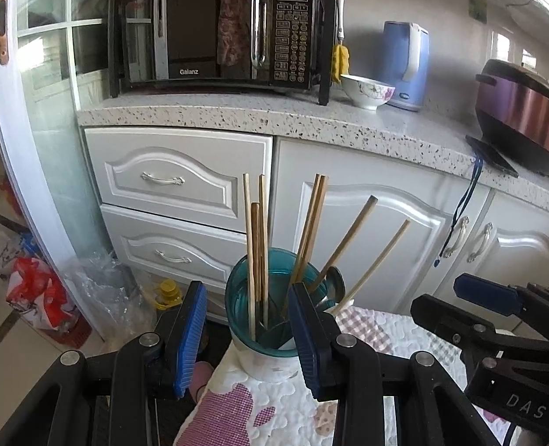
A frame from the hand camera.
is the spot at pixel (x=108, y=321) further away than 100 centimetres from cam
No

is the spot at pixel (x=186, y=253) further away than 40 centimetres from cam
Yes

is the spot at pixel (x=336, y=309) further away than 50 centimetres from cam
No

